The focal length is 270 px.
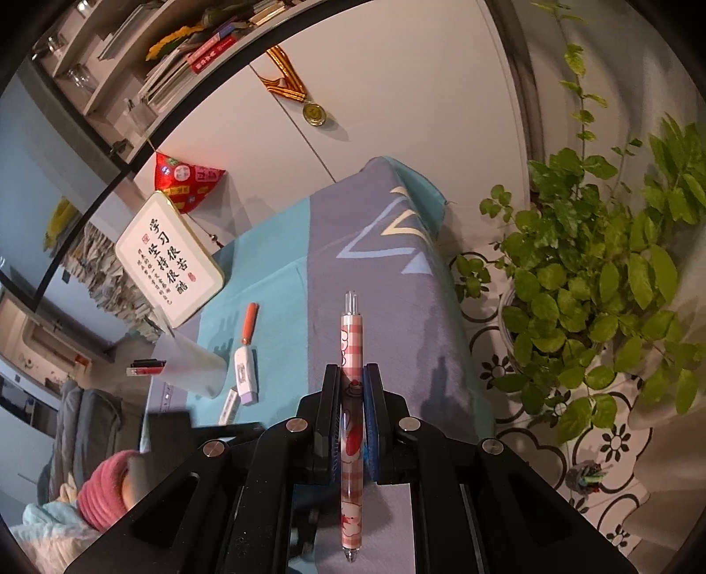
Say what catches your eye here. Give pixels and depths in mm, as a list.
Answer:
- pink checked plastic pen (351, 424): 109 mm

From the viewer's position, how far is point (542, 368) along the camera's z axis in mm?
366

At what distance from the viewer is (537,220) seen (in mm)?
326

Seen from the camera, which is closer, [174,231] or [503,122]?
[174,231]

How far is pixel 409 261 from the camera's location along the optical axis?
29.8 cm

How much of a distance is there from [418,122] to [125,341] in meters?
3.213

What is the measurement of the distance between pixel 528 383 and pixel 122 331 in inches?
128.00

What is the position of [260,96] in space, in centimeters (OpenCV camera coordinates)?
(-20.5, -46.4, 46.6)

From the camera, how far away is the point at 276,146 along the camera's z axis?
579 millimetres

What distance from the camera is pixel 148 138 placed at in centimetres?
48.9

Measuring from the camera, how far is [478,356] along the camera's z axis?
68.1 centimetres

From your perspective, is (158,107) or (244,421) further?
(158,107)

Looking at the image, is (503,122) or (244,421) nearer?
(244,421)

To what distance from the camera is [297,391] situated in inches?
10.96

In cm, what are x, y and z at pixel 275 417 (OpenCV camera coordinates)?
(-8.3, 12.8, 27.2)

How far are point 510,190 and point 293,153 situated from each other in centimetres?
62.5

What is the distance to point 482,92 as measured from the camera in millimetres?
443

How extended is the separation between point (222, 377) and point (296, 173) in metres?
0.539
